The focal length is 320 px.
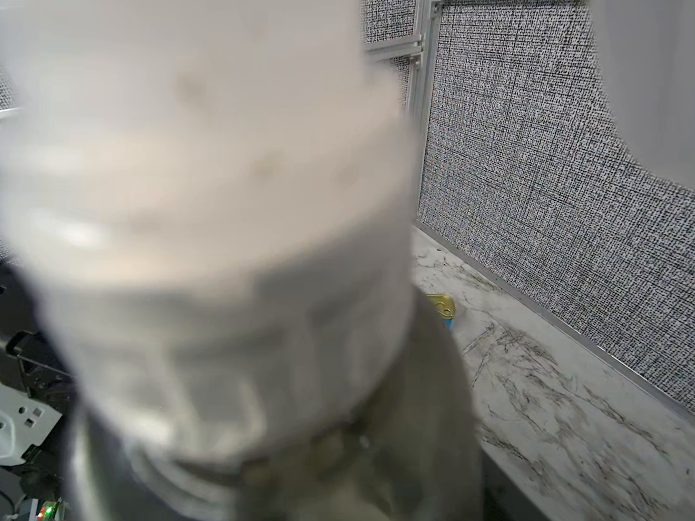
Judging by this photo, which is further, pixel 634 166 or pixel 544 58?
pixel 544 58

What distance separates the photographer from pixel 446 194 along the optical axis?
2.574ft

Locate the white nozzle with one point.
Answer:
(208, 216)

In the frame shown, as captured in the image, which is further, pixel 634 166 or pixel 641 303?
pixel 641 303

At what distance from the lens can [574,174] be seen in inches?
21.28

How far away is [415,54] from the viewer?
0.677 m

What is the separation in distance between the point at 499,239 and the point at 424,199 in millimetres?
221

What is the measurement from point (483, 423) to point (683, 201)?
369 millimetres

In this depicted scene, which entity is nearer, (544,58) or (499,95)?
(544,58)

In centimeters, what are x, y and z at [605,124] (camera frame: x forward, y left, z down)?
(48.5, -36.0, -17.9)

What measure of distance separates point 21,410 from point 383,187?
432 mm

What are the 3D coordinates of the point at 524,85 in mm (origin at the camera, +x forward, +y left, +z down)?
(559, -291, -271)

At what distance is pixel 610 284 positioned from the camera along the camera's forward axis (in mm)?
547

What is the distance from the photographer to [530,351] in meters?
0.570

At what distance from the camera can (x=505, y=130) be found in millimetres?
612

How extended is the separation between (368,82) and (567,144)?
0.585 metres

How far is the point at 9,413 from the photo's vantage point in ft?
0.919

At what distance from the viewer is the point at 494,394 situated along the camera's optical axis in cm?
51.5
